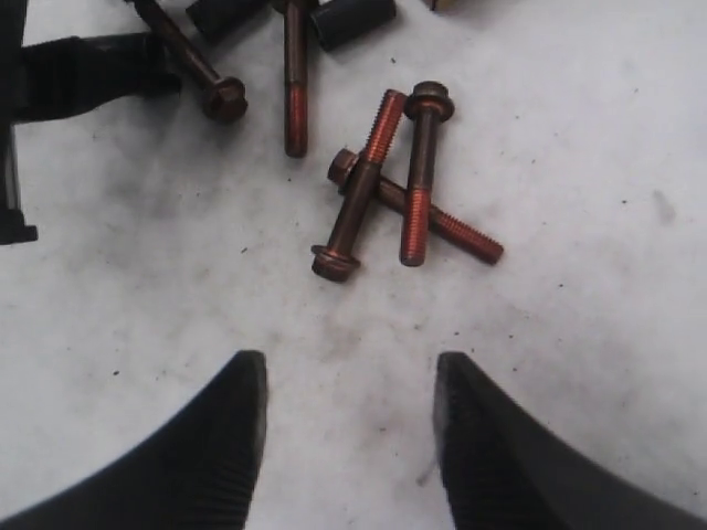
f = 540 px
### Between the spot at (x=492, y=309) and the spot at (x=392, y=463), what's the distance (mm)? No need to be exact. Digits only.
68

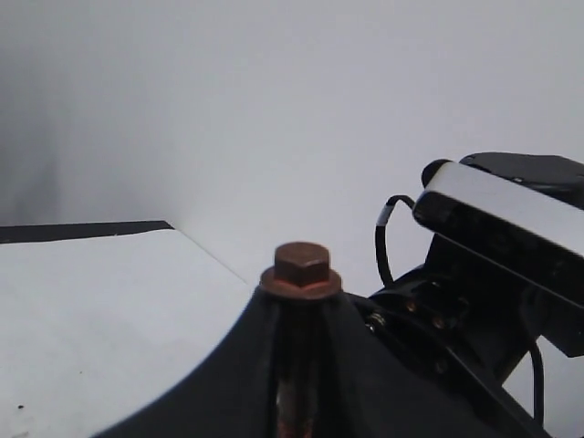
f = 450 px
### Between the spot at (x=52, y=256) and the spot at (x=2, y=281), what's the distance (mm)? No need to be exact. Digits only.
92

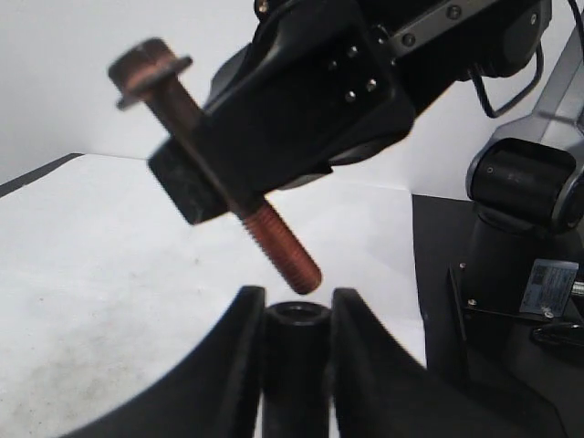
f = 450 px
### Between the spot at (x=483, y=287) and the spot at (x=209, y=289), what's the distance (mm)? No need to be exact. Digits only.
271

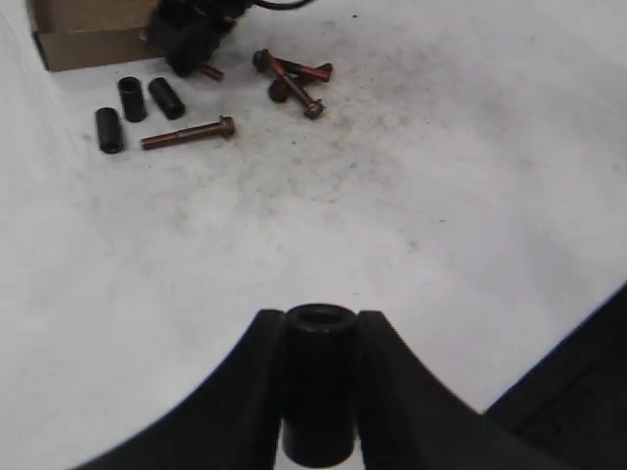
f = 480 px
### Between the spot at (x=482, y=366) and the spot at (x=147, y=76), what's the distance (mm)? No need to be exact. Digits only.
354

